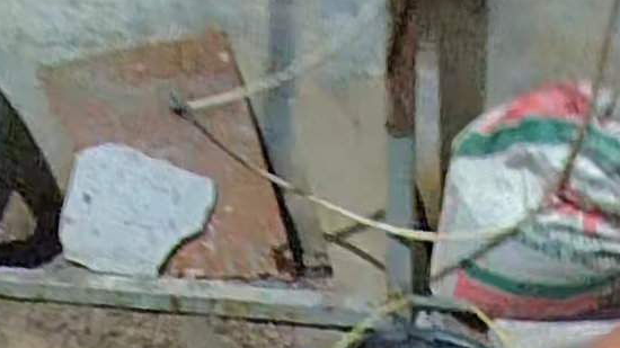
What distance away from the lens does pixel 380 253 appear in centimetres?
127.1

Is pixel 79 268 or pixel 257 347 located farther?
pixel 79 268

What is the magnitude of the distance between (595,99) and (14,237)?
40.28 inches

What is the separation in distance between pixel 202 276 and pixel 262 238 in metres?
0.127

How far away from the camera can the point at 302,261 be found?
145.8cm

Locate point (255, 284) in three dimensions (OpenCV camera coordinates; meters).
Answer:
(-0.096, 0.195, 1.409)

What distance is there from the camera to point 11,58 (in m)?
1.389

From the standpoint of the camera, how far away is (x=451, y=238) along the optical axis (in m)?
1.102

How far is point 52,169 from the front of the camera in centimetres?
145.9

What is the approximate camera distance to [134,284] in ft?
4.549

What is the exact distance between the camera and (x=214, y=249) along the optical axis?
4.709 feet

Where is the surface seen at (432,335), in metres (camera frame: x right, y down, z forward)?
(0.157, 0.206, 1.023)

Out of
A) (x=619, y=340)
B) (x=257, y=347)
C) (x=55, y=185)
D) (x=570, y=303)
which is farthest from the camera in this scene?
(x=55, y=185)

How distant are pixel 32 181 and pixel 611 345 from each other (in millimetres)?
1195

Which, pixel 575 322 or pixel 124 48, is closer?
pixel 575 322

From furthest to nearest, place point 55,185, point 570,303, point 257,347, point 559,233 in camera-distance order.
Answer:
point 55,185, point 257,347, point 570,303, point 559,233

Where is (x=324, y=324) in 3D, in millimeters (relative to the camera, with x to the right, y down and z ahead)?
(23, 246, 1301)

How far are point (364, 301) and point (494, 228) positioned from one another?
33.7 centimetres

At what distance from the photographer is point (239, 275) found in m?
1.443

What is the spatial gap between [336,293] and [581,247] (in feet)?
1.535

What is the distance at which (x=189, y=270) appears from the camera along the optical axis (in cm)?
141.7

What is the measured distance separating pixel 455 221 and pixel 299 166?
0.337 metres

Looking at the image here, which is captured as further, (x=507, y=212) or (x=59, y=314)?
(x=59, y=314)
